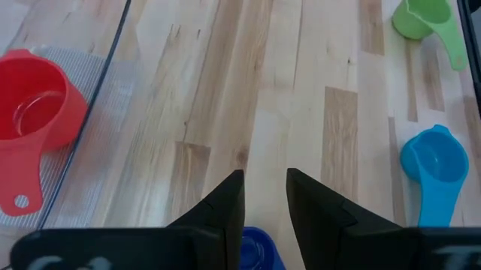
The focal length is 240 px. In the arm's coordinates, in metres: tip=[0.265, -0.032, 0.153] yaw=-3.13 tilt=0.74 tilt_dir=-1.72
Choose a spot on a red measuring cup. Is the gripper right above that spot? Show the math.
Red measuring cup: pixel (42, 101)
Spot straight below the gripper: (230, 211)
Error right in the image ≈ -0.213 m
Error up in the image ≈ 0.113 m
Image right, in the arm's axes = (cos(yaw), sin(yaw)) = (cos(-3.13), sin(-3.13)) = (-1.000, -0.012)
Image up, in the arm's axes = (-sin(yaw), cos(yaw)) = (0.012, -1.000)
Move = error right * image right + error up * image up = -0.213 * (-1.000, -0.012) + 0.113 * (0.012, -1.000) = (0.214, -0.110) m
New position = tip + move = (0.265, -0.032) + (0.214, -0.110) = (0.479, -0.142) m
Distance to move = sqrt(0.214^2 + (-0.110)^2) = 0.241 m
Lined up (within 0.02 m)? 0.241 >= 0.02, so no
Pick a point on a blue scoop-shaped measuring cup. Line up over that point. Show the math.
Blue scoop-shaped measuring cup: pixel (434, 163)
Spot straight below the gripper: (230, 211)
Error right in the image ≈ 0.258 m
Error up in the image ≈ 0.059 m
Image right, in the arm's axes = (cos(yaw), sin(yaw)) = (cos(-3.13), sin(-3.13)) = (-1.000, -0.012)
Image up, in the arm's axes = (-sin(yaw), cos(yaw)) = (0.012, -1.000)
Move = error right * image right + error up * image up = 0.258 * (-1.000, -0.012) + 0.059 * (0.012, -1.000) = (-0.257, -0.062) m
New position = tip + move = (0.265, -0.032) + (-0.257, -0.062) = (0.008, -0.094) m
Distance to move = sqrt((-0.257)^2 + (-0.062)^2) = 0.264 m
Already lined up (within 0.02 m)? 0.264 >= 0.02, so no
